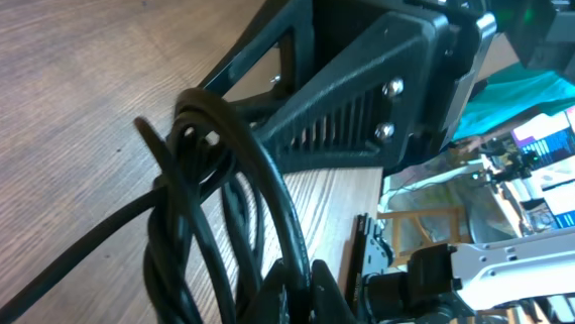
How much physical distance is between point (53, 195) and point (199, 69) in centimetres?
22.5

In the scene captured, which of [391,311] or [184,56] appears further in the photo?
[391,311]

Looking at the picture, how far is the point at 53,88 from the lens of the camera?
28.3cm

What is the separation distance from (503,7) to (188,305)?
0.737ft

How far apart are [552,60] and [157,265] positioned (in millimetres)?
219

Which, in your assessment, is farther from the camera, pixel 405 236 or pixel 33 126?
pixel 405 236

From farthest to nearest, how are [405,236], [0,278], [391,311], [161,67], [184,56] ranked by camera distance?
[405,236] → [391,311] → [184,56] → [161,67] → [0,278]

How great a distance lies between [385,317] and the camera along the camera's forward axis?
1.479 feet

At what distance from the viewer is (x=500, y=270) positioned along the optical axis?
348 millimetres

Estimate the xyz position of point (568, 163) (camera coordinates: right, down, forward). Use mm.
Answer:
(1778, 7, 1973)

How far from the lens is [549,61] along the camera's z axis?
17.2 cm

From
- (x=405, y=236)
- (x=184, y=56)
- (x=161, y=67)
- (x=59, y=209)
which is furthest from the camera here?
(x=405, y=236)

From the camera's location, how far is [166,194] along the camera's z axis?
0.365 ft

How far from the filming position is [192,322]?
0.372 ft

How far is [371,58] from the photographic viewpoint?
0.11 m

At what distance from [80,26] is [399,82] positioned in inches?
12.91

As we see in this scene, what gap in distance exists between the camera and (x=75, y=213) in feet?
0.86

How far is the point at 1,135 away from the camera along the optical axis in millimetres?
246

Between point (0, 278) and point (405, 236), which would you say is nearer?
point (0, 278)

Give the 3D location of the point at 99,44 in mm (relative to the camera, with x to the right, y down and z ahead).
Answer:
(-185, -115, 327)

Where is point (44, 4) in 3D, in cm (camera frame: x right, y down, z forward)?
(-21.9, -14.2, 30.1)

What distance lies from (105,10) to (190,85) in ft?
0.36

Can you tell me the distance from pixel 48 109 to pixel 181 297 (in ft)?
0.80
